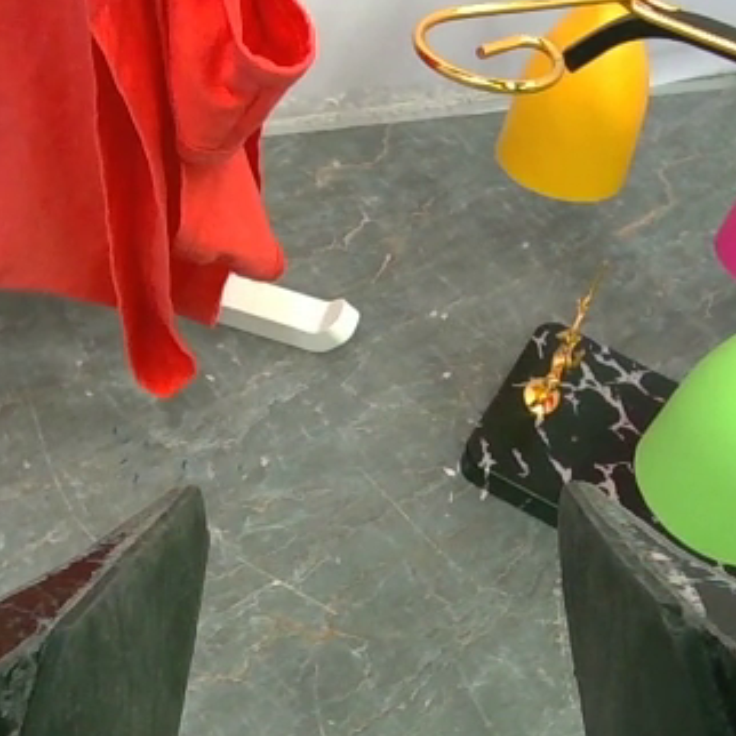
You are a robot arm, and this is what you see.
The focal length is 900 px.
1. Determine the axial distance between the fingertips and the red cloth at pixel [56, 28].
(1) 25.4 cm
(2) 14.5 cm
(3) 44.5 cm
(1)
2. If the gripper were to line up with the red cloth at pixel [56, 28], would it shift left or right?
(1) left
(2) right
(1)
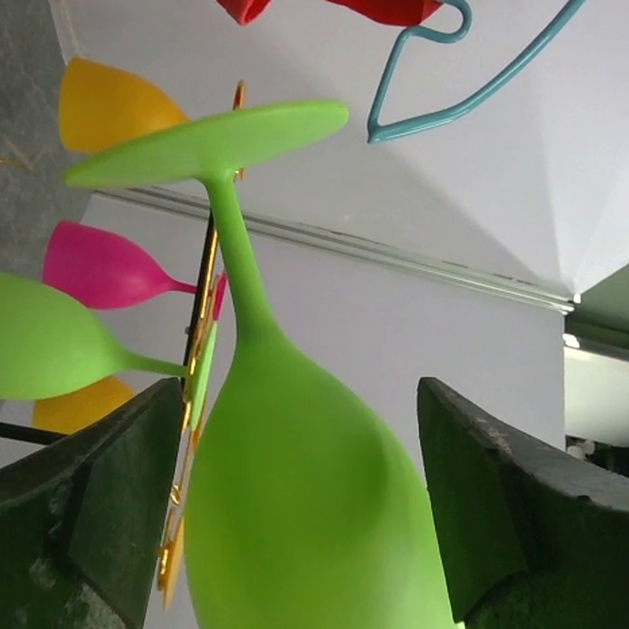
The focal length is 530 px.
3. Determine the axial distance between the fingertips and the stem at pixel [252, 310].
1.6 cm
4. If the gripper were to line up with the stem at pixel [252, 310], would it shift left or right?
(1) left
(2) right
(1)
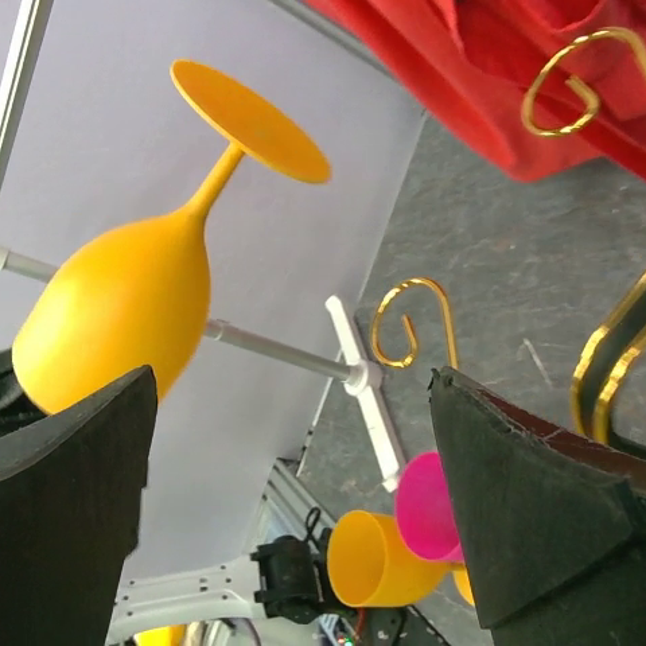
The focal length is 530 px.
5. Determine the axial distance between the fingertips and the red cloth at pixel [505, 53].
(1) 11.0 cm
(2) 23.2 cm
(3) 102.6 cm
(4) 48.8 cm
(2)
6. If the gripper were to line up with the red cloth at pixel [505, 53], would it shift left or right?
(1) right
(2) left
(1)
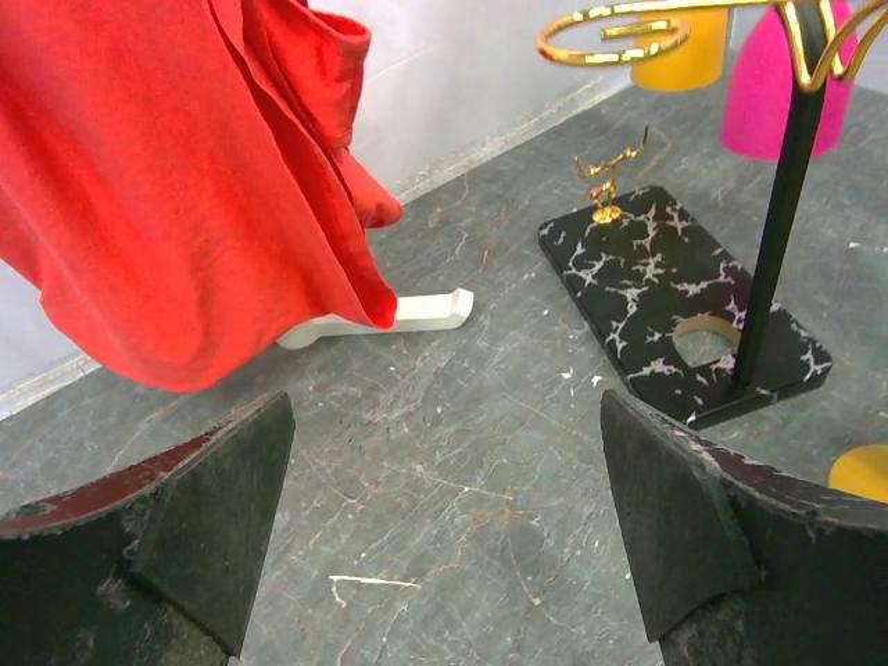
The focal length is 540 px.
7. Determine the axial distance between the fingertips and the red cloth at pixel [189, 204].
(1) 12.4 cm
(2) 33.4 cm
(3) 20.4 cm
(3)
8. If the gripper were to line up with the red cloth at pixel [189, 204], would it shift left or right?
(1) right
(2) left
(2)
